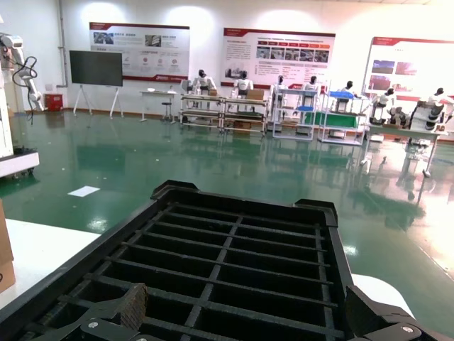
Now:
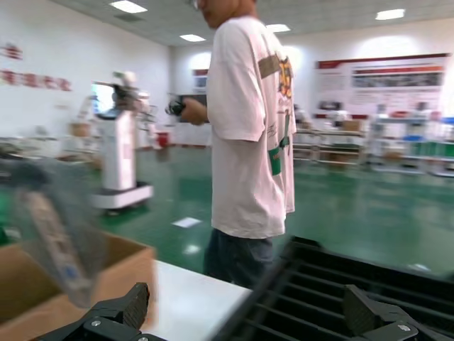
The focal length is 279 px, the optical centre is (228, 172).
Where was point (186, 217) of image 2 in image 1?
[83, 186]
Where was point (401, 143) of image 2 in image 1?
[297, 113]
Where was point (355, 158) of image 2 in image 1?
[258, 126]
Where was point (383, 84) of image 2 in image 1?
[283, 57]
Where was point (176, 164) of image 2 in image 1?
[73, 130]
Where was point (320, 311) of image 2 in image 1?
[184, 242]
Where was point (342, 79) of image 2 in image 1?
[247, 48]
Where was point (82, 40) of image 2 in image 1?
out of view
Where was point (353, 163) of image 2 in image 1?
[256, 131]
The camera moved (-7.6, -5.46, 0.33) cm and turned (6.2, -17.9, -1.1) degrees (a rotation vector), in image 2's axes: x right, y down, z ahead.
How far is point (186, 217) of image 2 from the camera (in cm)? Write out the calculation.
Same point in image 1: (83, 186)
Lens distortion: small
With the camera's turn undone = (83, 186) rotated by (-6.2, 17.9, 1.1) degrees = (180, 212)
Disparity in x = 180 - 186 = -6 px, too small to triangulate
Estimated depth ≈ 312.7 cm
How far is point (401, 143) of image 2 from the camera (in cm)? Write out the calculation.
Same point in image 1: (297, 113)
Lens distortion: small
With the camera's turn undone = (297, 113) rotated by (-6.2, 17.9, 1.1) degrees = (400, 141)
Disparity in y = 141 - 143 = -2 px, too small to triangulate
Estimated depth ≈ 550.6 cm
